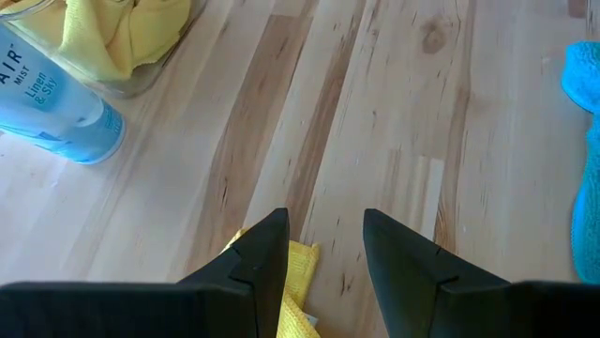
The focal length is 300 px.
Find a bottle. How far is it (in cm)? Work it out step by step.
Pixel: (54, 113)
Opposite edges: (21, 136), (68, 74)
Size in the image = √((68 − 21)² + (136 − 74)²) = 78 px
True size ≈ 5.3 cm
Depth = focal length × true size / size in the image = 300 × 5.3 / 78 = 20.4 cm
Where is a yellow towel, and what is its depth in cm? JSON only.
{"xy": [111, 36], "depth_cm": 24.5}
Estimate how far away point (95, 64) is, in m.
0.246
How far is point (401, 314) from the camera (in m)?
0.076
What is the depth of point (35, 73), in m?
0.192
